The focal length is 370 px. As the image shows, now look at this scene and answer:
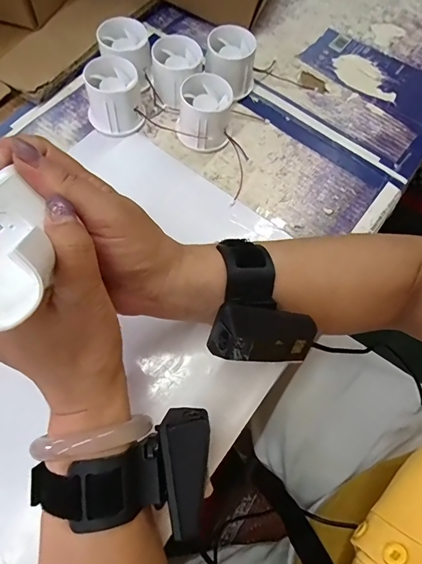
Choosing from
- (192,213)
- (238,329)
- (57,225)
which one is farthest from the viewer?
(192,213)

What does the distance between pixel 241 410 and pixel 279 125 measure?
30.1 centimetres

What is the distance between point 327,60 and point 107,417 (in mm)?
481

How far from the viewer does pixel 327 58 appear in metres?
0.466

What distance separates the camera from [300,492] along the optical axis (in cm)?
43.5

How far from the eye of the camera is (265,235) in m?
0.359

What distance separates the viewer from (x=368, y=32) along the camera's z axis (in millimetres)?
491

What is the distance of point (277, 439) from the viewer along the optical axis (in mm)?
441

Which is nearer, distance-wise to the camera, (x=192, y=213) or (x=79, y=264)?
(x=79, y=264)

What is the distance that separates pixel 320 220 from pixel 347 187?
53 mm

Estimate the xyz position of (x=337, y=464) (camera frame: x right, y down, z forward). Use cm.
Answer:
(13.9, 19.9, 40.9)

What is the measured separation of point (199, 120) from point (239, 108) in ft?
0.274

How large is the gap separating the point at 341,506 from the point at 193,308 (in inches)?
10.40

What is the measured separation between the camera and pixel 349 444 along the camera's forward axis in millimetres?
405

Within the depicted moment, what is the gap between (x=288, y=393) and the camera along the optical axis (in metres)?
0.432

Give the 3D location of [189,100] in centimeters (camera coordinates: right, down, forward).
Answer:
(-2.1, -17.9, 36.8)

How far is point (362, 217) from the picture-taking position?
0.375 m

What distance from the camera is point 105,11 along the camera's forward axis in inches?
17.41

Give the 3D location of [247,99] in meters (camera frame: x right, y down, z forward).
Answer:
(0.041, -0.206, 0.421)

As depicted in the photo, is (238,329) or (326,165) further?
(326,165)

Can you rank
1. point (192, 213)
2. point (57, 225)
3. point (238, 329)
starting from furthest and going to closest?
point (192, 213) → point (238, 329) → point (57, 225)

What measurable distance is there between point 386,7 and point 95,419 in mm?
625

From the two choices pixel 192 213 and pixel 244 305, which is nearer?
pixel 244 305
